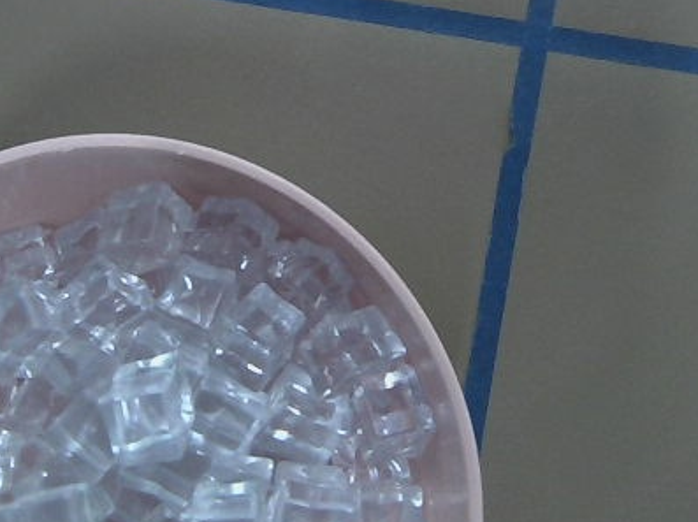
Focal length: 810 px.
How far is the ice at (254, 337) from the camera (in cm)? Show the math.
Real span ≈ 2.9 cm
Opposite edges: (227, 372), (284, 301)
Span in pixels = √((284 - 227)² + (372 - 301)²) = 91 px
Distance = focal length · real span / span in pixels = 810 · 2.9 / 91 = 25.8 cm
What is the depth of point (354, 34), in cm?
31.9
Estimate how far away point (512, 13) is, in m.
0.32
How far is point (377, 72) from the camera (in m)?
0.32
